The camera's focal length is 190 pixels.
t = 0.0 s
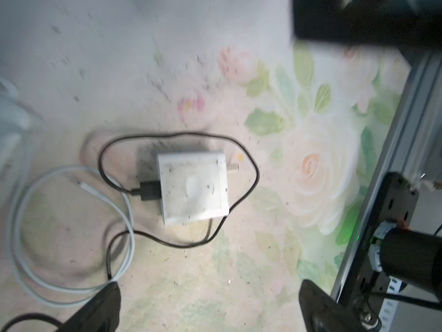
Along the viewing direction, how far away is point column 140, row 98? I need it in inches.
Roughly 6.3 in from the viewpoint.

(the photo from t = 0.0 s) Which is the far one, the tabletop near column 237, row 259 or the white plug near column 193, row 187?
I'd go with the tabletop.

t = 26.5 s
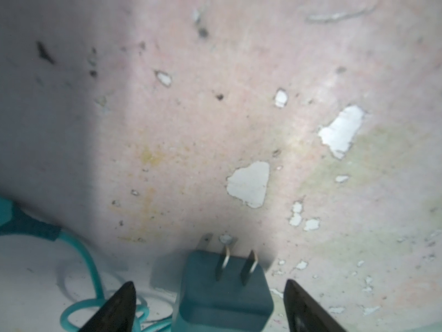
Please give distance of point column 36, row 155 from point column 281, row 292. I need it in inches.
I get 5.5 in.

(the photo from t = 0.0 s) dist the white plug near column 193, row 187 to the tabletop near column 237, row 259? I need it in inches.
They're about 3.9 in apart.

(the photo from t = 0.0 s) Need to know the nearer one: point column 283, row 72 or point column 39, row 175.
Pretty sure it's point column 39, row 175.

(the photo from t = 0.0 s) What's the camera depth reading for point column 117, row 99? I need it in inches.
I'd estimate 6.0 in.

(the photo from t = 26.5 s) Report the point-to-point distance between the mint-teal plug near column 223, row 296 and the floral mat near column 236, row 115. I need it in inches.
Best guess: 2.6 in.

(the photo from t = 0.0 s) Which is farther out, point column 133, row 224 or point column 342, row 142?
Point column 342, row 142, I'd say.

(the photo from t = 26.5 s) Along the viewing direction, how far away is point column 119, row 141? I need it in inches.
Estimated at 2.4 in.

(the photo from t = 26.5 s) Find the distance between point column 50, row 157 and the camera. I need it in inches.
About 2.4 in from the camera.

